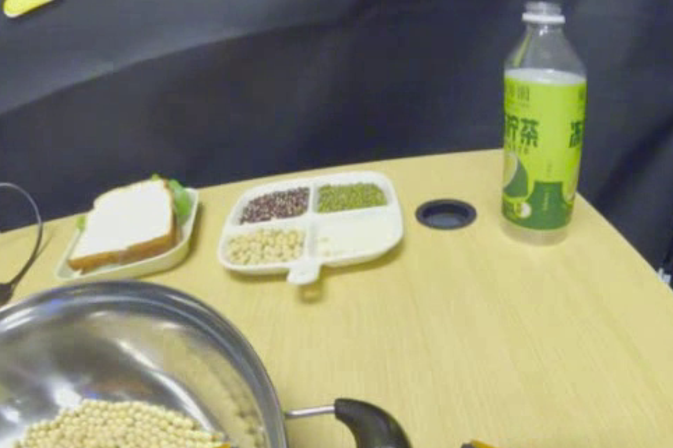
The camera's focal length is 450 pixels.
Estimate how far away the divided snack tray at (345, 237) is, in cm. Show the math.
Actual size ≈ 16.3 cm
Edge pixels: (220, 241), (403, 217)
Apparent size = √((403 - 220)² + (241 - 217)²) = 185 px
Distance = focal length · actual size / apparent size = 450 · 16.3 / 185 = 39.6 cm
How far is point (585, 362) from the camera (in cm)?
24.3
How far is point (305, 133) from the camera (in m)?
0.616
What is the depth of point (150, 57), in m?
0.514
